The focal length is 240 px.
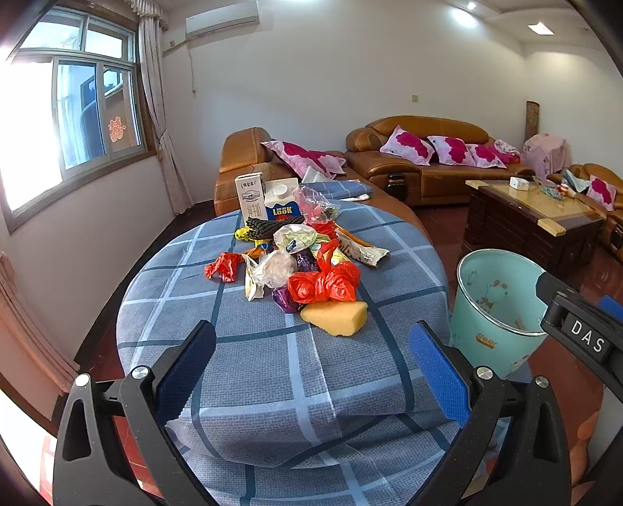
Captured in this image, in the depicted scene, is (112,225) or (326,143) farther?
(326,143)

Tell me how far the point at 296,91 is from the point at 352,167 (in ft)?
3.70

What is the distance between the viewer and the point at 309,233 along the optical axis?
1.180ft

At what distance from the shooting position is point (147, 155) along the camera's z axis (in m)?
1.79

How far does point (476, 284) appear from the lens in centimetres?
41.0

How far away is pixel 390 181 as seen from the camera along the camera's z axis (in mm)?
1825

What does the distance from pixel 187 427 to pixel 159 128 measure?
2.69 m

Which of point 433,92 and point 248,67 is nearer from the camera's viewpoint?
point 248,67

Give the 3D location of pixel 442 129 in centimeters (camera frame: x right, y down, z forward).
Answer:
(150.1, -145.5, 219.9)

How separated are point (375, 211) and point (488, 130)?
144.10 inches

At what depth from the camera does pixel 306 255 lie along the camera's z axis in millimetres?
346

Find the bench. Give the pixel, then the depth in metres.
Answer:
(273, 361), 0.234 metres

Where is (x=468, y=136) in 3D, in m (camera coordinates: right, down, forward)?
(1.906, -1.458, 2.208)

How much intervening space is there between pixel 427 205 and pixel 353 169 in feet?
2.52

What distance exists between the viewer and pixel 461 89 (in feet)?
7.30

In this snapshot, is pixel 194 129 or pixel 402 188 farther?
pixel 194 129

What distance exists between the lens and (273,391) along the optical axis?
7.87 inches

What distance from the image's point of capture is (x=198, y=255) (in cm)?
46.9

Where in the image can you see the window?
[74, 116]
